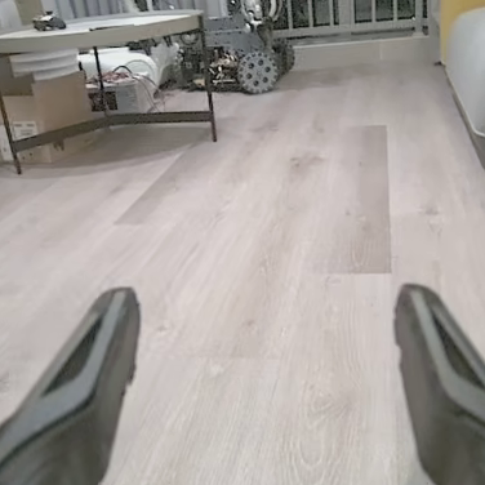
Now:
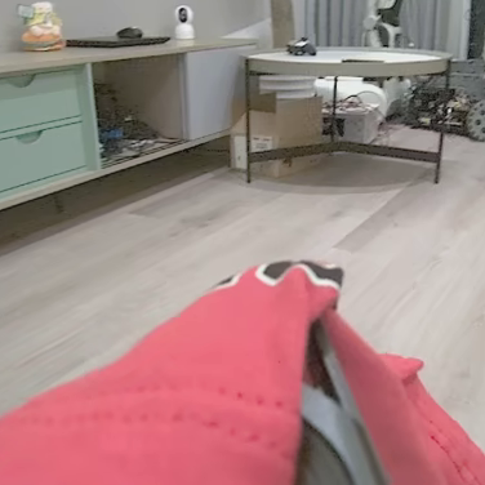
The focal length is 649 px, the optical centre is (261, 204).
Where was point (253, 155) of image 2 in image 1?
[17, 144]
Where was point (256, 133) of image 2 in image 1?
[16, 120]
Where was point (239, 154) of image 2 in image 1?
[3, 145]
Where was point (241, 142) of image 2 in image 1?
[2, 132]
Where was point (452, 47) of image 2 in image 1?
[211, 5]
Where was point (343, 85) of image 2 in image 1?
[108, 57]
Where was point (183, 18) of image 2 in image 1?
out of view
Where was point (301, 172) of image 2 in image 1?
[76, 153]
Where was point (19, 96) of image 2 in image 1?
out of view
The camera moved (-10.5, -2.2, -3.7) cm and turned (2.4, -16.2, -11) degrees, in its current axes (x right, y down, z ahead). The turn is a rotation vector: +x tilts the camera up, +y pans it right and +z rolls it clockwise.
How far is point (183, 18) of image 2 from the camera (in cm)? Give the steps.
Same point in image 1: out of view, so can't triangulate
Estimated depth ~ 271.6 cm
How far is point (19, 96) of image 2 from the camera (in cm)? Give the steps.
Same point in image 1: out of view, so can't triangulate
Estimated depth ~ 174.3 cm
